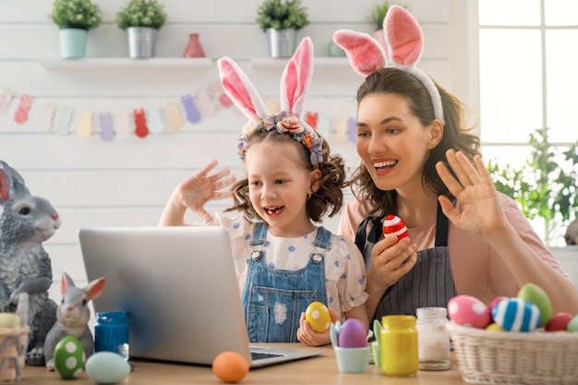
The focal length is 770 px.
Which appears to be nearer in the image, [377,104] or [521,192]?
[377,104]

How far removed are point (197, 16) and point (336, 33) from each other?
6.14 feet

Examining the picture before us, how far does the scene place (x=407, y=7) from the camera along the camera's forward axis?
12.3ft

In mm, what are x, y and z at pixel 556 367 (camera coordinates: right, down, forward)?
(395, 259, 1137)

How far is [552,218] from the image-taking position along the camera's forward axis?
3.74 metres

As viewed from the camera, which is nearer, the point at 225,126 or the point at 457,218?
the point at 457,218

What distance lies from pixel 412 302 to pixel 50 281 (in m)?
0.96

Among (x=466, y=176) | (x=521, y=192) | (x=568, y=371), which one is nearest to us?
(x=568, y=371)

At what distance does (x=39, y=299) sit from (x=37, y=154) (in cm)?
252

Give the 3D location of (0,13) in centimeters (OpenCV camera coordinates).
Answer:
(-142, -88, 380)

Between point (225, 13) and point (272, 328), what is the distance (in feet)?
7.54

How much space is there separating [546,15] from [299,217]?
100 inches

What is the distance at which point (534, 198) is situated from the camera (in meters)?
3.66

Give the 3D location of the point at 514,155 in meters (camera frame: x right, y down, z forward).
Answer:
(1.16, -0.19, 3.97)

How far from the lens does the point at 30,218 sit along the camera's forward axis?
141 centimetres

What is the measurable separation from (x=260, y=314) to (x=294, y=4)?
2.19 m

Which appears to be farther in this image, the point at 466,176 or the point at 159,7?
the point at 159,7

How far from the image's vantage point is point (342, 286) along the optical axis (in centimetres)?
193

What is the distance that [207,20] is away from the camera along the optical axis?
3812mm

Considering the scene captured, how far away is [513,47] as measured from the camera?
13.0 feet

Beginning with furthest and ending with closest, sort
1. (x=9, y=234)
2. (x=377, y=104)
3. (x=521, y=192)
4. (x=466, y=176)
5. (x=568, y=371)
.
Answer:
(x=521, y=192) → (x=377, y=104) → (x=466, y=176) → (x=9, y=234) → (x=568, y=371)

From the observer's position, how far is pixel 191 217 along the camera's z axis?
3.71m

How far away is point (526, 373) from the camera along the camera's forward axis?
1145 millimetres
